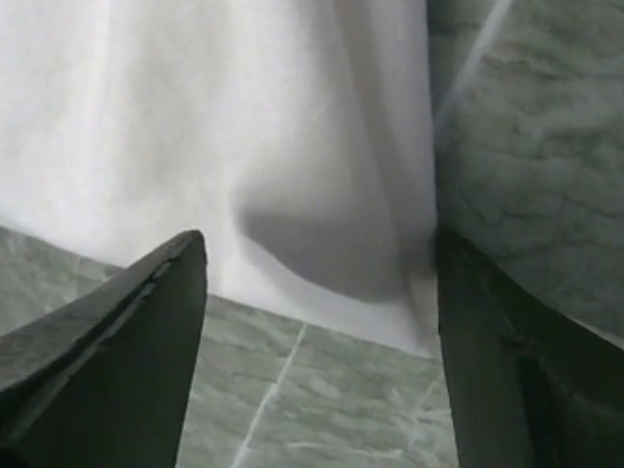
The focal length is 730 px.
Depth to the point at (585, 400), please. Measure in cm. Close to 6.7 centimeters.
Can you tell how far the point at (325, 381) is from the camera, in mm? I'd estimate 203 millimeters.
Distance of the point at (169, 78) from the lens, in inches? That's 5.6 inches.
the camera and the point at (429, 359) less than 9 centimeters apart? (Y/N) N.
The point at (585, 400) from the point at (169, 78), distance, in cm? I get 10.3 centimeters.
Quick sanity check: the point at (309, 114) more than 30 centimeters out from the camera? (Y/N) N.
